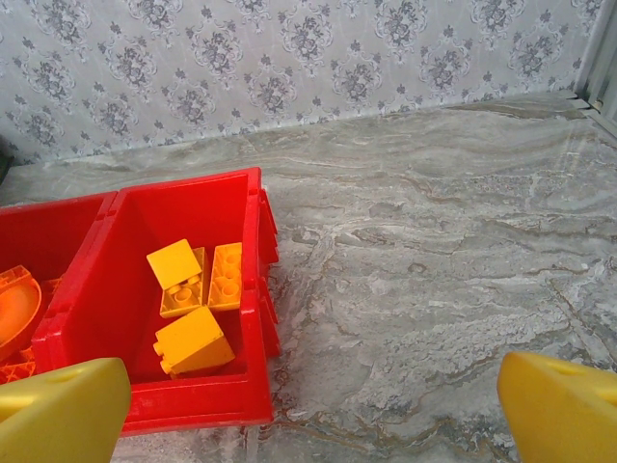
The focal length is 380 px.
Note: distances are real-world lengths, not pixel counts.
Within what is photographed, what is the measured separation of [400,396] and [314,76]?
1.347 feet

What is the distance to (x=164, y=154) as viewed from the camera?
1.663ft

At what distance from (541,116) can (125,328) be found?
19.23 inches

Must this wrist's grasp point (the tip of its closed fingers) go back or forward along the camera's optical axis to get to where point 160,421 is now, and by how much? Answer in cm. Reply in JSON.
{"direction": "forward", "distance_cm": 11.8}

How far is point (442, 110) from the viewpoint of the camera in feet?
1.590

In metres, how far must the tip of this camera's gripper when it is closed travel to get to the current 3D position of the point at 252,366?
0.125

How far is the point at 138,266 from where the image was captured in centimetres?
29.8

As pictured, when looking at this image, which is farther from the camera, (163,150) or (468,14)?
(163,150)

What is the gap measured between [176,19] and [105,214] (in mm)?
292

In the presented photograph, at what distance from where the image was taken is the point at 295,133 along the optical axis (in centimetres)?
49.4

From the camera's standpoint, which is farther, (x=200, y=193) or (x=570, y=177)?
(x=570, y=177)

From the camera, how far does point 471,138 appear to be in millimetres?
430

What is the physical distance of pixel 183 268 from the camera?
28.5 cm

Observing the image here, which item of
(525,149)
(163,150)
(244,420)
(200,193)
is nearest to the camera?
(244,420)

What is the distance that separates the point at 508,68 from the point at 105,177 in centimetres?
55.0

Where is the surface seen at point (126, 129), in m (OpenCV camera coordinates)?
(-0.268, -0.149, 0.547)

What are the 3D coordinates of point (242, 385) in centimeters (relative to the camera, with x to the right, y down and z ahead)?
(-3.8, 8.6, 20.9)

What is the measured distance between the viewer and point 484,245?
12.34 inches

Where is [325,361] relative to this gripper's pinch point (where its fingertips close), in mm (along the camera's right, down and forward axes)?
(10, 54, 167)

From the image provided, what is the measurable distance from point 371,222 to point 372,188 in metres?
0.051

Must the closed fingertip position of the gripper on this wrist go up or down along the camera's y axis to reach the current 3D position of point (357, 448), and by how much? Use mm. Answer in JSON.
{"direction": "down", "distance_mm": 91}

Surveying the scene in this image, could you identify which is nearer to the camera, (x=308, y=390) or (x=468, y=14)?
(x=308, y=390)

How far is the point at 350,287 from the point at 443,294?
0.234 feet

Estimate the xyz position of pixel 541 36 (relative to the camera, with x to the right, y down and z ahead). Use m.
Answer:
(0.291, -0.246, 0.468)

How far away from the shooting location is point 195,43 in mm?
469

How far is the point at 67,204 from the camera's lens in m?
0.306

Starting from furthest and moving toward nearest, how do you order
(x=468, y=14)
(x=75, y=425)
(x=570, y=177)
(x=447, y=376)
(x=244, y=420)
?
(x=468, y=14) → (x=570, y=177) → (x=447, y=376) → (x=244, y=420) → (x=75, y=425)
